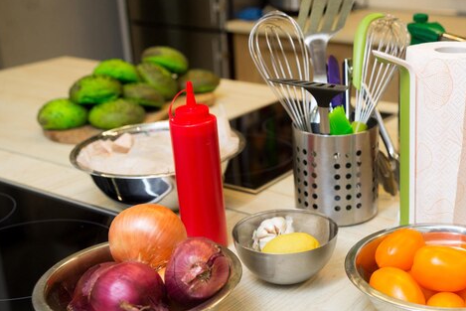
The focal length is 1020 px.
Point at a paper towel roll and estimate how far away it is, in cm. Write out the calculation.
Position in the image: (447, 131)
Opposite edges: (441, 221), (455, 42)
Apparent size = √((455 − 441)² + (221 − 42)²) = 180 px
Actual size ≈ 21.0 cm
Distance = focal length × actual size / apparent size = 1020 × 21.0 / 180 = 119.0 cm
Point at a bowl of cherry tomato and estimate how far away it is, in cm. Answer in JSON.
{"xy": [444, 279], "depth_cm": 106.1}
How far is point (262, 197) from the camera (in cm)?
141.1
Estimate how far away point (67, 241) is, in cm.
128.8
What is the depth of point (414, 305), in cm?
102.3
